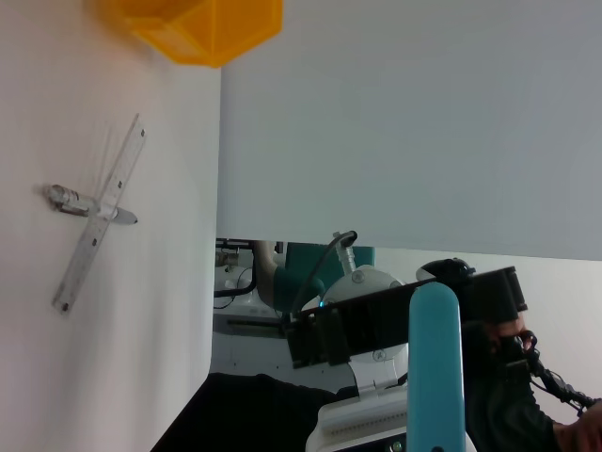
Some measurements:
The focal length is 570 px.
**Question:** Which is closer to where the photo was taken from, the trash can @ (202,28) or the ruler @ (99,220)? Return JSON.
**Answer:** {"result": "ruler"}

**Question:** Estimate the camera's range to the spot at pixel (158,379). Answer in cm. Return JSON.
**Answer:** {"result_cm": 60.1}

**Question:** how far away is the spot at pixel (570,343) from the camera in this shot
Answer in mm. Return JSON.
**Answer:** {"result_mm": 2350}

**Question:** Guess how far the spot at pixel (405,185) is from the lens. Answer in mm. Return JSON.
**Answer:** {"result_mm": 820}

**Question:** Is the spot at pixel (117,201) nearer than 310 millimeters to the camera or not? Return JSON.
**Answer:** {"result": false}

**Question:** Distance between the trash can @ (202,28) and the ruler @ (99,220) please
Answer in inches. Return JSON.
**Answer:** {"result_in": 8.0}

